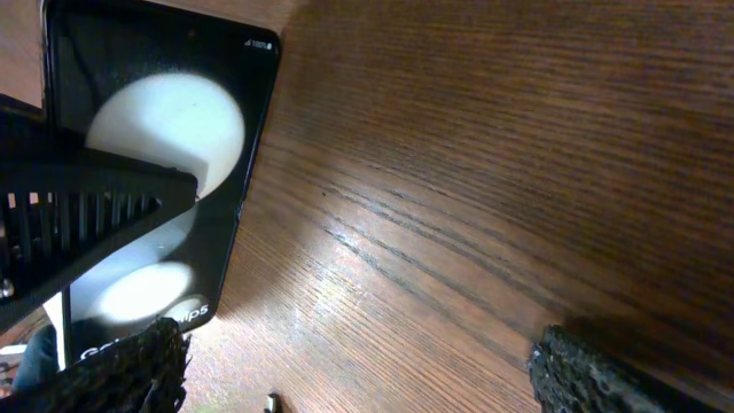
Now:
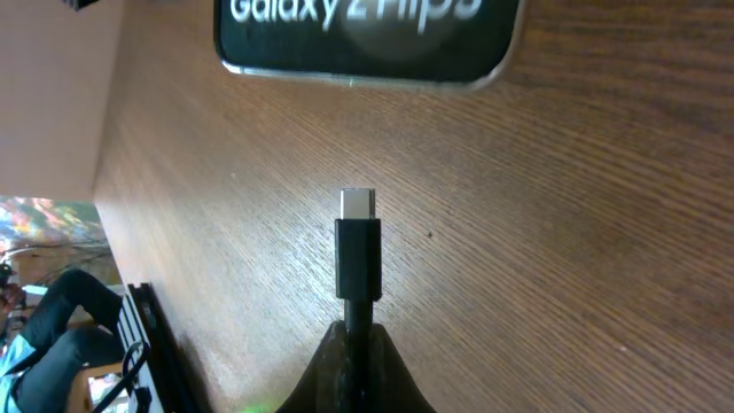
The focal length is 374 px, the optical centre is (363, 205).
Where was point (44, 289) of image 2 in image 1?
[22, 347]
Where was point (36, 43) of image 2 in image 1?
out of view
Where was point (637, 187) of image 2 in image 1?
[270, 262]
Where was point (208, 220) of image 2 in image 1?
hidden
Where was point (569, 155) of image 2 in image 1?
[241, 239]
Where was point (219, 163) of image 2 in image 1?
hidden
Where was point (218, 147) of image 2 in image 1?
hidden
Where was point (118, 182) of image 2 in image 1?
hidden
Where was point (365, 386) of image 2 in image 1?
on the gripper
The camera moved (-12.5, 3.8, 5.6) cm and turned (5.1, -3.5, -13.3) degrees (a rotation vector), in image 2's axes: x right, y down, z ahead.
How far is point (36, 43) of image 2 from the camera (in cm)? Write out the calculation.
Match in image 1: out of view, so can't triangulate
Depth by eye ≈ 53.1 cm
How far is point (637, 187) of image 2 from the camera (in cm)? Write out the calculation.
Match in image 1: (270, 262)
Lens distortion: small
With the camera's turn undone = (270, 262) rotated by (-5.1, 3.5, 13.3) degrees = (278, 275)
Disparity in x = 278 − 637 = -359 px
Pixels from centre = 278 − 363 = -85 px
Depth = (focal length × move right − pixels from centre × move ahead) ÷ disparity = (374 × (-12.5) − (-85) × 5.6) ÷ (-359) = (-4675 − (-476)) ÷ (-359) = -4199 ÷ (-359) = 11.7 cm
